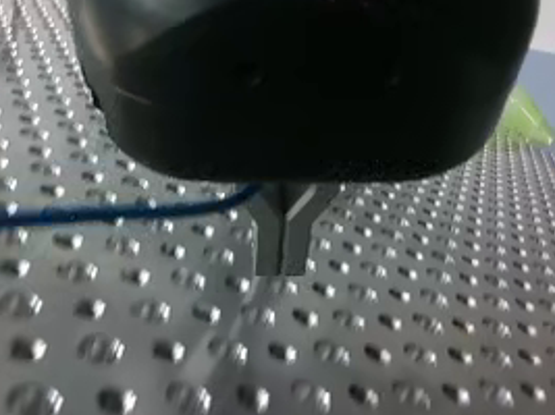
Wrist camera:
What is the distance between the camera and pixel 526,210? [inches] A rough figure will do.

14 inches

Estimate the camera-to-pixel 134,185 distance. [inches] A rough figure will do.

8 inches

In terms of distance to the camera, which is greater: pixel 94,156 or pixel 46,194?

pixel 94,156

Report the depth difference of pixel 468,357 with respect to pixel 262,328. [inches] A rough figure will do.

1 inch

